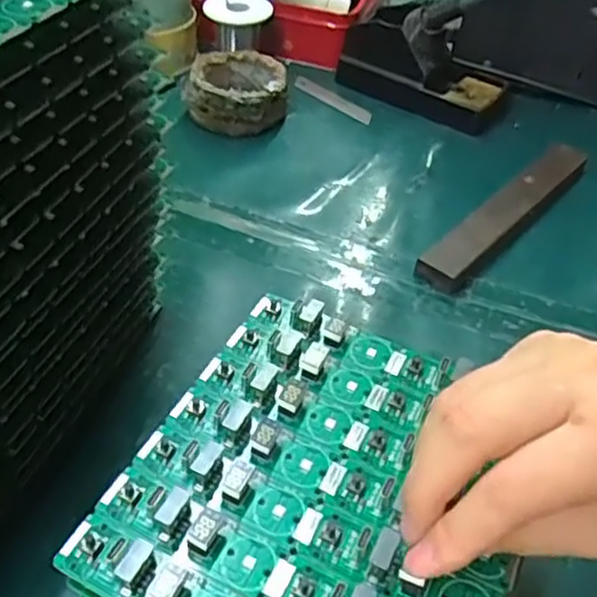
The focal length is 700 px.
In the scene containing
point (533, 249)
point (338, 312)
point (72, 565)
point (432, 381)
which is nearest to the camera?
point (72, 565)

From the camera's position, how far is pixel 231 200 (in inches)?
20.77

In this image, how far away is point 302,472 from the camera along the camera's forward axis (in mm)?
263

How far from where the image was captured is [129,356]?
417 mm

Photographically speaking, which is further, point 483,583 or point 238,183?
point 238,183

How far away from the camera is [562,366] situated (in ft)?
0.72

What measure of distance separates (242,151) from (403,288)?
0.659 ft

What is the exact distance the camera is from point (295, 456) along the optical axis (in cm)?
26.8

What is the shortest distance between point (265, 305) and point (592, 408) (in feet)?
0.51

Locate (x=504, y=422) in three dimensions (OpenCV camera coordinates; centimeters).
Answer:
(6.1, 3.7, 21.0)

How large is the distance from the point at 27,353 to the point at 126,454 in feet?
0.30

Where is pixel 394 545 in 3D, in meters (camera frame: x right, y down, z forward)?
(0.031, 0.081, 0.233)

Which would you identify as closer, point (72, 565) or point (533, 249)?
point (72, 565)

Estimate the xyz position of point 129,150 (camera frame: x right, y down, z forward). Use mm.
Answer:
(-83, -72, 336)

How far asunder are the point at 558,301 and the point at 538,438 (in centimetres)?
29.0

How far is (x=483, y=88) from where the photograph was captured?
24.87 inches

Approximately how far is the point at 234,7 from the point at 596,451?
21.62 inches

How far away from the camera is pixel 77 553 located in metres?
0.23

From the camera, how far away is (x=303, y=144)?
0.60 meters

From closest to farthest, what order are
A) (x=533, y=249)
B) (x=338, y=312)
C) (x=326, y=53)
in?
(x=338, y=312), (x=533, y=249), (x=326, y=53)

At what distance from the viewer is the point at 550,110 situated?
2.146 ft

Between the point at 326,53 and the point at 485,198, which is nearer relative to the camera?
the point at 485,198

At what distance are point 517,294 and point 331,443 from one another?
25.1 cm
